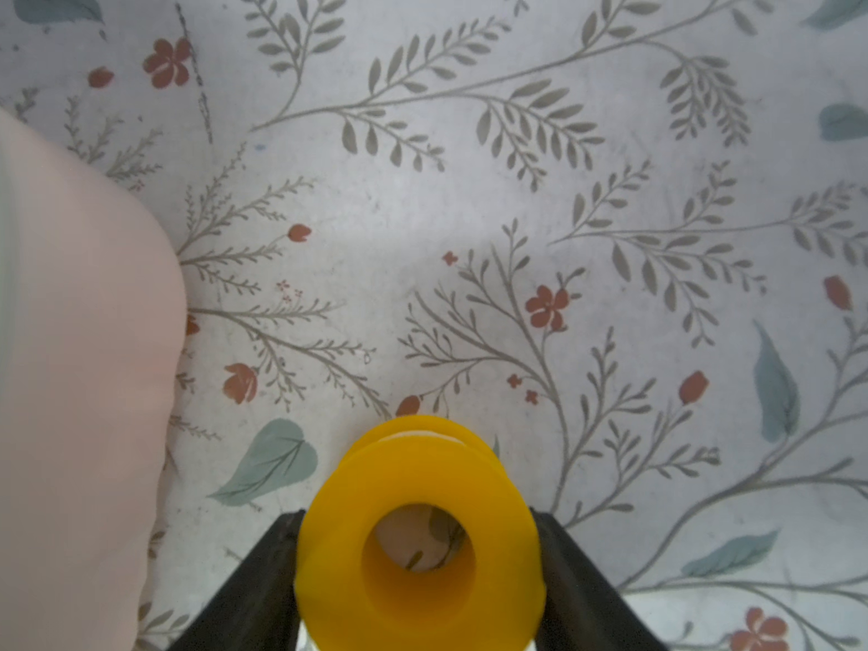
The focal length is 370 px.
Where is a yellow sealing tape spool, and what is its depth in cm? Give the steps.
Position in the image: (380, 614)
Endpoints: (298, 540), (538, 540)
Size in the image = 538 - 298 = 240 px
Physical size ≈ 5.5 cm
Depth = focal length × physical size / size in the image = 370 × 5.5 / 240 = 8.5 cm
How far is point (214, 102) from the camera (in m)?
0.121
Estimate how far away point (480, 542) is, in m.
0.086
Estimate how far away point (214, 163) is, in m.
0.120
